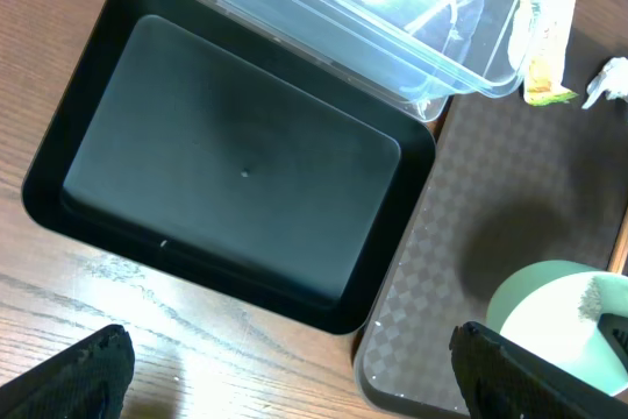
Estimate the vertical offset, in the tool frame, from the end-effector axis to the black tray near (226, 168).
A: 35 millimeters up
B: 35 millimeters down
B
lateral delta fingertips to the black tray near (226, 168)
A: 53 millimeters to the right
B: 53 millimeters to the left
B
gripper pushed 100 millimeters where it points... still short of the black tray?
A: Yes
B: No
A
